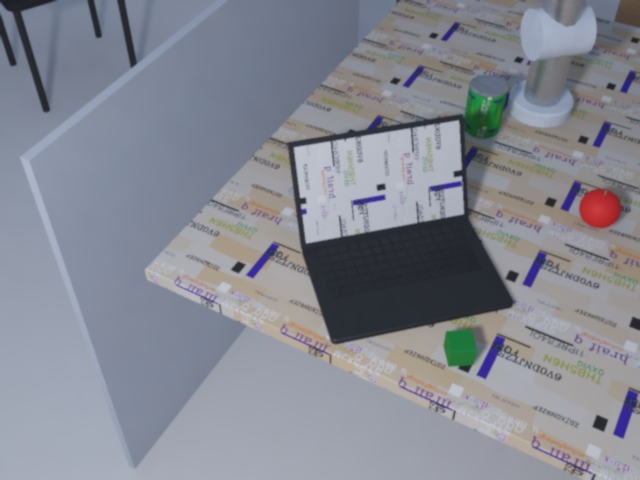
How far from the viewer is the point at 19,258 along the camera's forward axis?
2.577m

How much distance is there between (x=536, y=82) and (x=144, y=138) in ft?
2.587

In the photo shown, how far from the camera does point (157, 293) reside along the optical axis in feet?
6.057

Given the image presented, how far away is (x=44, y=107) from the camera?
3092 millimetres

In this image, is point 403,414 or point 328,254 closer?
point 328,254

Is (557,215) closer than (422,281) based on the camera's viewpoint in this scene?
No

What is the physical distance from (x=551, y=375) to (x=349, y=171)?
46.6 cm

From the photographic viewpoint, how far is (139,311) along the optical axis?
70.99 inches

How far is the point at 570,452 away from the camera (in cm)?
113.6

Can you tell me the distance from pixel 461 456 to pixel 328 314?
977 millimetres

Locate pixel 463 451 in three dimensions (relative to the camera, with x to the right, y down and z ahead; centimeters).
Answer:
(37.5, 55.3, 210.0)

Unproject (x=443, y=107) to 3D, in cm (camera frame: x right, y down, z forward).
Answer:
(26.1, -28.0, 169.5)

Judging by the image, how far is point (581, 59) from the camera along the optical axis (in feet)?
5.965

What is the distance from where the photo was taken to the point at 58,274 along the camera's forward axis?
2530 millimetres

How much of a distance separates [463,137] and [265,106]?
0.726 meters

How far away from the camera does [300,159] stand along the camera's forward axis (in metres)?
1.342

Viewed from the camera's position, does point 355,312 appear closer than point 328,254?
Yes
